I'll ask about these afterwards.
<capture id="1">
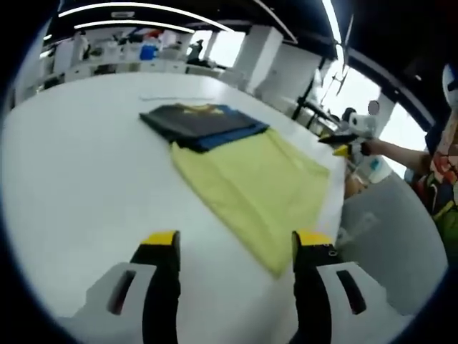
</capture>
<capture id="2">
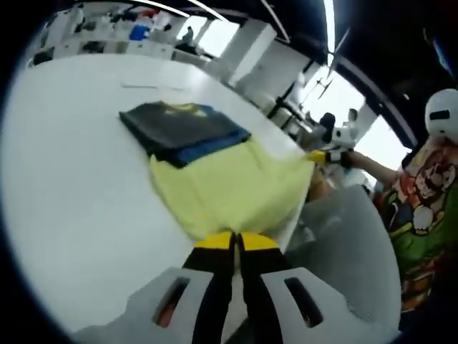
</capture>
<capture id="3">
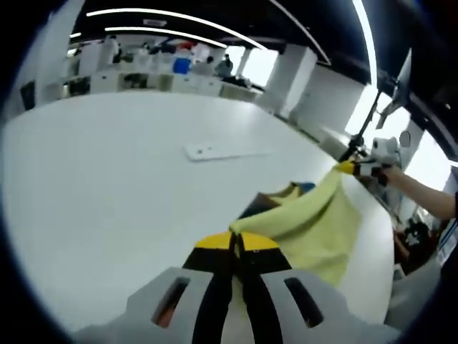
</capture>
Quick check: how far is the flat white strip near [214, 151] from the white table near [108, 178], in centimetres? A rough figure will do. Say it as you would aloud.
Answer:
twenty-three centimetres
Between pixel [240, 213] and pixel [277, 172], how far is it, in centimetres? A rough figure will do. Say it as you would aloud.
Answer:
eighteen centimetres
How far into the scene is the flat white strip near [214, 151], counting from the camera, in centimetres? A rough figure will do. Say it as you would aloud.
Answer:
thirty-five centimetres
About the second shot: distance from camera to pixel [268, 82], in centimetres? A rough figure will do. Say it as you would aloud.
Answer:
four hundred ten centimetres
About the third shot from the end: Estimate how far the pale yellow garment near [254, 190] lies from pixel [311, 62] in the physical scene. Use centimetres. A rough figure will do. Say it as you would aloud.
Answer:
four hundred ninety-six centimetres
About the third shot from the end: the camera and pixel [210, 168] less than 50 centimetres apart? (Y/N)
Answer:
Y
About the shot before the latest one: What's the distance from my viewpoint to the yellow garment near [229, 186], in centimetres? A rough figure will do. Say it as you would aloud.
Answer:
twenty-eight centimetres
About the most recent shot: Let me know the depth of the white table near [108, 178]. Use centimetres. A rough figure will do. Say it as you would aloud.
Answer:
eighteen centimetres
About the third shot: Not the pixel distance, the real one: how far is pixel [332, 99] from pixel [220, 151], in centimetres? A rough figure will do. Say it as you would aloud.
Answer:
four hundred sixty-five centimetres
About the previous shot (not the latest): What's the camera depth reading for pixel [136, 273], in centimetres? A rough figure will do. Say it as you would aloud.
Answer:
ten centimetres
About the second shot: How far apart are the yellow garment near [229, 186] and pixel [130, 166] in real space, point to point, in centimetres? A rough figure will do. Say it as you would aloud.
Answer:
seventeen centimetres
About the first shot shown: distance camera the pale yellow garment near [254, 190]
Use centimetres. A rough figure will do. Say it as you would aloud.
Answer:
twenty-three centimetres
